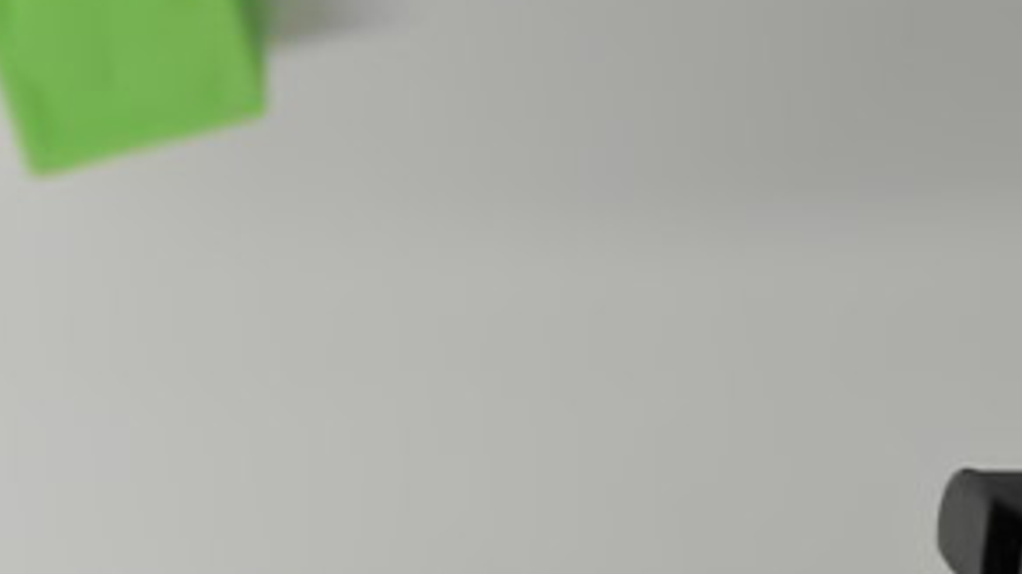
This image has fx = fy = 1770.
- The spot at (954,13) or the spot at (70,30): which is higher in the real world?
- It's the spot at (70,30).
